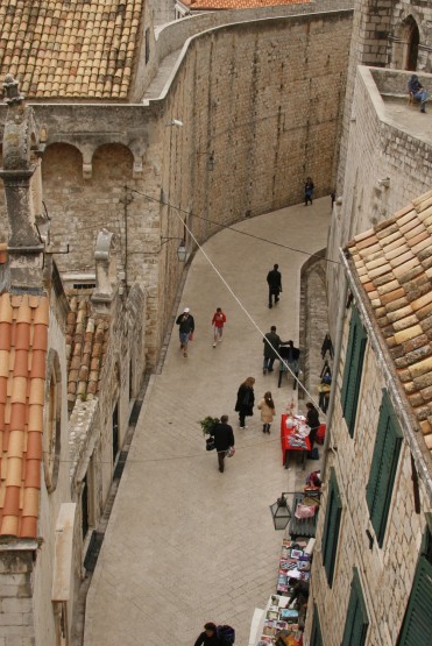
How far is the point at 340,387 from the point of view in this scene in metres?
9.34

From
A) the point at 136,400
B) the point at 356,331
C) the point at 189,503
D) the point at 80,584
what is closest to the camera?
the point at 356,331

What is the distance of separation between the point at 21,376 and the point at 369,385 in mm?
3041

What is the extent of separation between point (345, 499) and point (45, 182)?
10814 millimetres

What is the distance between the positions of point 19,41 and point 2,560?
1349 centimetres

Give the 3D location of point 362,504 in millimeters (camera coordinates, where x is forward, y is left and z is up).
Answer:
(7977, -1332, -1649)

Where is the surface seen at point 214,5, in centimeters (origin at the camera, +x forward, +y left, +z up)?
(3207, 4, 1152)

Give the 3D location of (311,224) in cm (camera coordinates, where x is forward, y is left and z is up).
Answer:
(2884, -313, 324)

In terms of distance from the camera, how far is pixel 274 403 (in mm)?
17099

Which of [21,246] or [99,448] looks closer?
[21,246]

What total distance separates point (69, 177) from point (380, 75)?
6.56m

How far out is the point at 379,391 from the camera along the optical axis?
295 inches

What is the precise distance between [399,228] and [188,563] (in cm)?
647

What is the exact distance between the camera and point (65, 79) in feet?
56.9

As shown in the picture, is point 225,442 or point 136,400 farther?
point 136,400

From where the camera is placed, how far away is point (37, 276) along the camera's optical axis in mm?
7641

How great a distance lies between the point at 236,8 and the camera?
101 feet

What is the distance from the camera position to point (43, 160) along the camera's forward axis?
16841 millimetres

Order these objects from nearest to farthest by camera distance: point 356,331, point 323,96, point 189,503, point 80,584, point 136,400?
point 356,331
point 80,584
point 189,503
point 136,400
point 323,96

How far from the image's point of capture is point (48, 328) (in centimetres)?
764

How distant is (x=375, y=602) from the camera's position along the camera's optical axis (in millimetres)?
7206

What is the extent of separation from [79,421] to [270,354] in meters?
7.02

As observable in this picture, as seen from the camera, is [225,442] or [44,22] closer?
[225,442]
